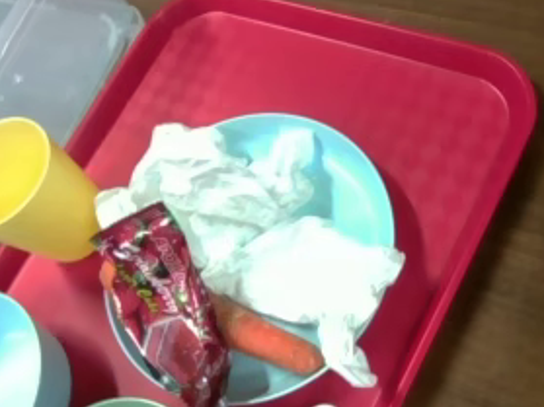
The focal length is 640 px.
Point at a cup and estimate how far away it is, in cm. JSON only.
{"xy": [0, 195], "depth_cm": 40.8}
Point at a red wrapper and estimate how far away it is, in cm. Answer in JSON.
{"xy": [162, 302], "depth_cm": 35.7}
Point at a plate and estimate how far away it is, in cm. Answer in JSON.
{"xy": [348, 203], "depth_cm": 38.2}
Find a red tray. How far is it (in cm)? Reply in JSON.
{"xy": [234, 53], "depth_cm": 46.5}
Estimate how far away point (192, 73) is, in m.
0.471
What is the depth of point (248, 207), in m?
0.365
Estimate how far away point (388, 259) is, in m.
0.333
